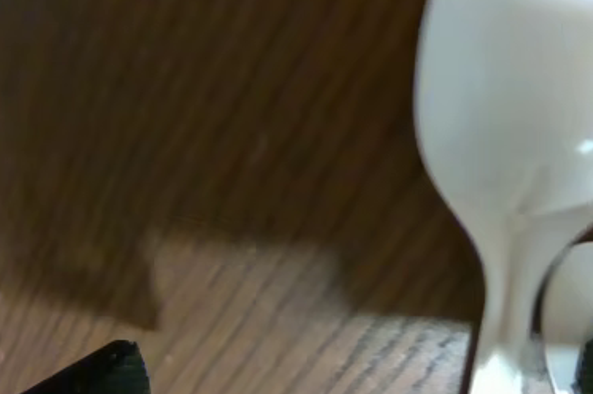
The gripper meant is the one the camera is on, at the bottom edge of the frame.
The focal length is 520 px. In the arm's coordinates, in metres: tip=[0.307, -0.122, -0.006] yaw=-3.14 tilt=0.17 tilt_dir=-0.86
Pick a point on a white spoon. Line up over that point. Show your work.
White spoon: at (550, 45)
Where the gripper would land: (357, 352)
Gap right in the picture ≈ 0.030 m
Gap up in the picture ≈ 0.060 m
Picture right, in the arm's axes = (cos(yaw), sin(yaw)) = (cos(-3.14), sin(-3.14)) = (-1.000, -0.002)
Picture up, in the arm's axes = (-sin(yaw), cos(yaw)) = (0.002, -1.000)
Move = gap right · picture right + gap up · picture up = 0.030 · (-1.000, -0.002) + 0.060 · (0.002, -1.000) = (-0.030, -0.060) m
Goal = tip + move = (0.307, -0.122) + (-0.030, -0.060) = (0.277, -0.182) m
Length of the move = √((-0.030)² + (-0.060)²) = 0.067 m
Lined up to begin with (within 0.02 m)? 0.067 ≥ 0.02, so no
